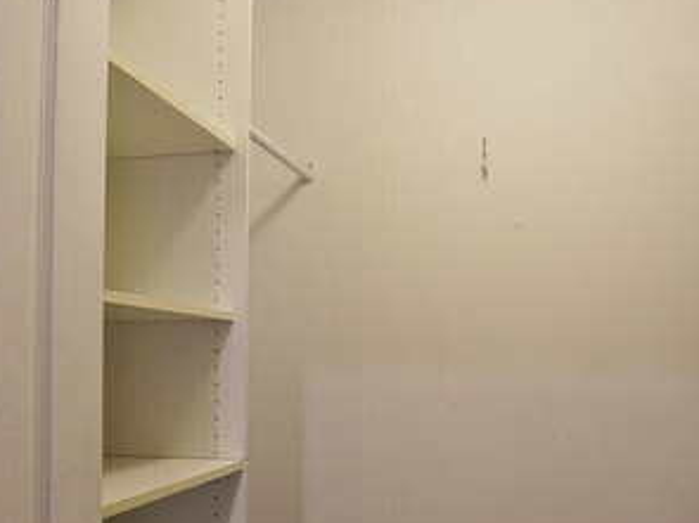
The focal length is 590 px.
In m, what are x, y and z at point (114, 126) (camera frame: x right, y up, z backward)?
(-0.42, 0.24, -1.21)

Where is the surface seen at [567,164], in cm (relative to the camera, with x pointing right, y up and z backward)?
(62, 26, -160)

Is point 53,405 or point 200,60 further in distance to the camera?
point 200,60

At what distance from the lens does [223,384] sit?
1.26m

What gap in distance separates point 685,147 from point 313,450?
1333mm

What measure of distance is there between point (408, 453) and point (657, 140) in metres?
1.10

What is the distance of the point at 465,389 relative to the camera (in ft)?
5.19

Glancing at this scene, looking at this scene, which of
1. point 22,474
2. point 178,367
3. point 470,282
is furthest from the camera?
point 470,282

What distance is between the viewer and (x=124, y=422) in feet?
4.24

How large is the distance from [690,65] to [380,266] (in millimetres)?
1005

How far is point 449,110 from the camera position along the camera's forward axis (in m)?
1.72

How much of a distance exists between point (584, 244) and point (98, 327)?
1.24 m

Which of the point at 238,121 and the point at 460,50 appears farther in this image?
the point at 460,50

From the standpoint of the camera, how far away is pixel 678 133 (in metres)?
1.52

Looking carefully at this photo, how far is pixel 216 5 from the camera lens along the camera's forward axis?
1366 millimetres

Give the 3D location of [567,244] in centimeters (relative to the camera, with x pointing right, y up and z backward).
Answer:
(61, 4, -156)

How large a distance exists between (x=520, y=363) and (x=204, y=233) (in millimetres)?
870

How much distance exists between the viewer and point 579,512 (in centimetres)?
143

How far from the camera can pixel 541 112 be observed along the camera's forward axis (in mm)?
1643

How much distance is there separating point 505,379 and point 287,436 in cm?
66

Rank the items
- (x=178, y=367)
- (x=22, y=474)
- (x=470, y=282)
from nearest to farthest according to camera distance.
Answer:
1. (x=22, y=474)
2. (x=178, y=367)
3. (x=470, y=282)

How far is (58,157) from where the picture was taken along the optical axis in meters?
0.70

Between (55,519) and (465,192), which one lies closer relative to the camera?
(55,519)
